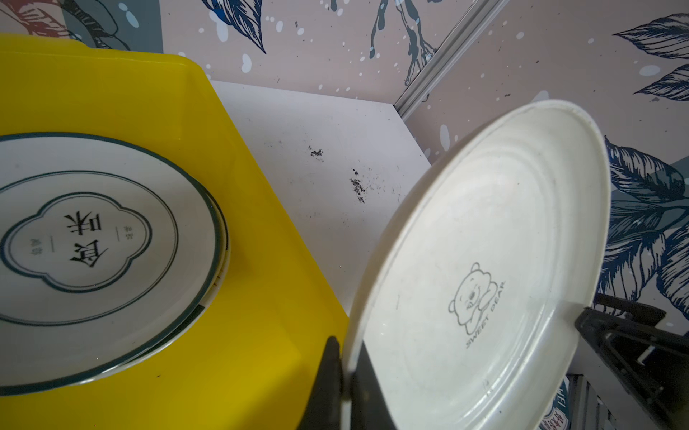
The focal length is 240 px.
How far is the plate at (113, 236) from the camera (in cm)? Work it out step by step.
Physical size ≈ 17.5 cm
Edge pixels: (112, 139), (112, 368)
Size in pixels = 368 - 139 = 229 px
Depth = focal length × physical size / size in pixels = 240 × 17.5 / 229 = 18.3 cm
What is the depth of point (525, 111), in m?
0.101
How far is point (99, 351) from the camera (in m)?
0.161
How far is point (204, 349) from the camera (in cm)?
21.3
